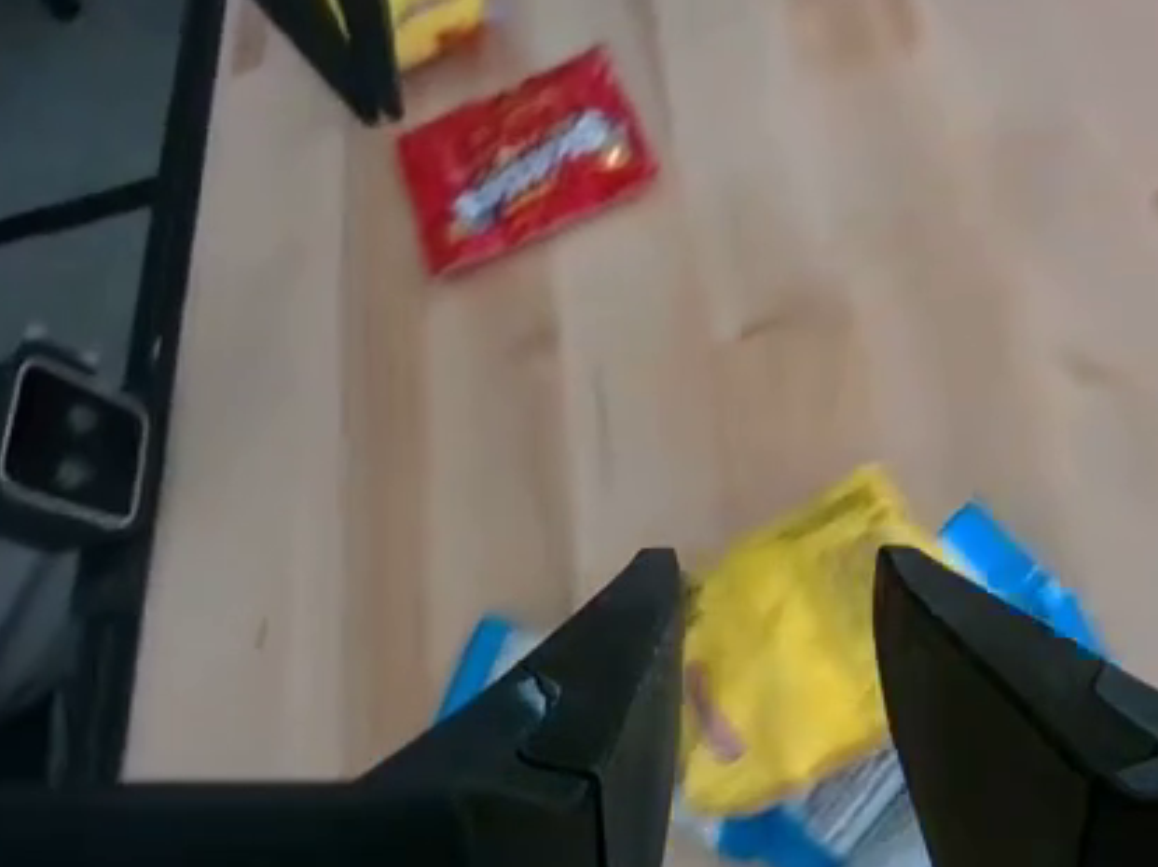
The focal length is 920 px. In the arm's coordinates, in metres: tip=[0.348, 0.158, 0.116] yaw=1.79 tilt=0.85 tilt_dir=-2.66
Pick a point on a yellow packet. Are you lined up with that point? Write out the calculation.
Yellow packet: pixel (787, 641)
Where the gripper would land if it went straight down: (906, 736)
Offset right in the image ~ -0.021 m
Offset up in the image ~ 0.016 m
Image right, in the arm's axes = (cos(yaw), sin(yaw)) = (cos(1.79), sin(1.79)) = (-0.217, 0.976)
Image up, in the arm's axes = (-sin(yaw), cos(yaw)) = (-0.976, -0.217)
Move = offset right * image right + offset up * image up = -0.021 * (-0.217, 0.976) + 0.016 * (-0.976, -0.217) = (-0.011, -0.024) m
Target = tip + move = (0.348, 0.158) + (-0.011, -0.024) = (0.337, 0.134) m
Distance to move = sqrt((-0.011)**2 + (-0.024)**2) = 0.026 m
Lined up (within 0.02 m)? 0.026 >= 0.02, so no
